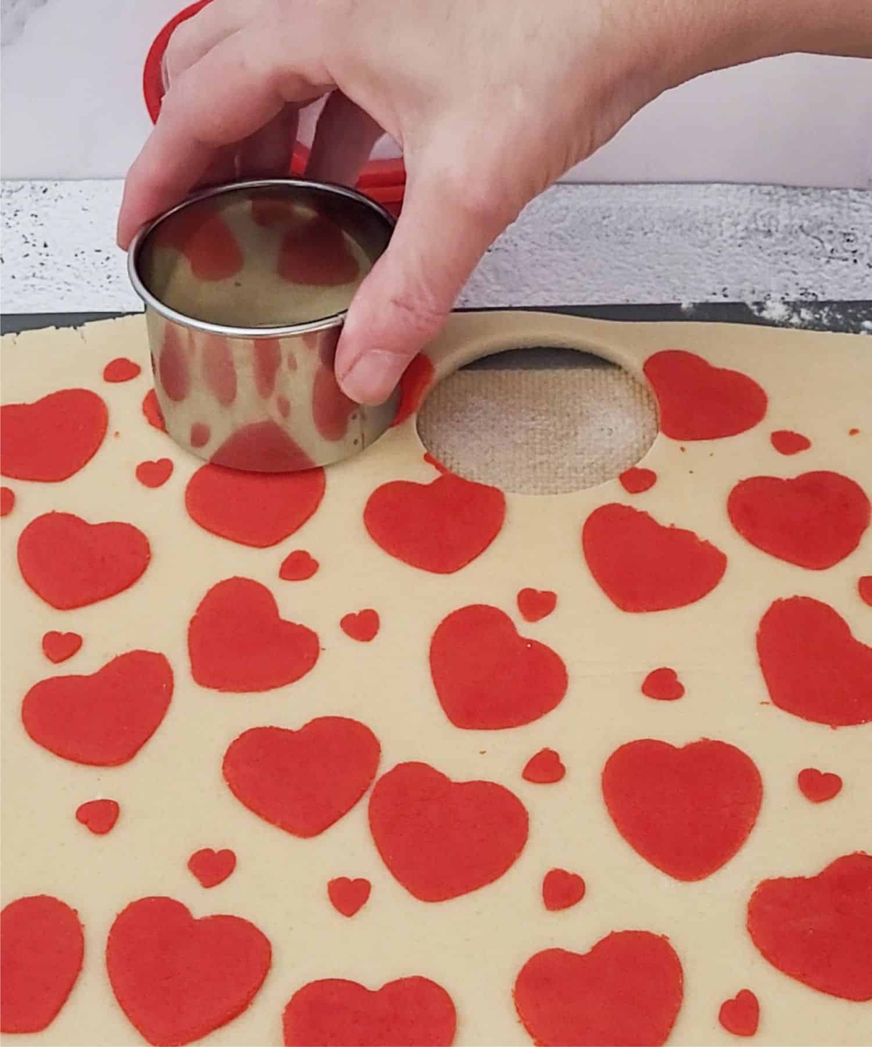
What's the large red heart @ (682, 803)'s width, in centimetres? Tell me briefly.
Something like 3.0 cm.

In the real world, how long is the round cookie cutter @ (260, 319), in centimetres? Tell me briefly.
It's about 6.4 cm long.

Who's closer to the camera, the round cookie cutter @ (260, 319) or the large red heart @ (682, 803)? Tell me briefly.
Pretty sure it's the large red heart.

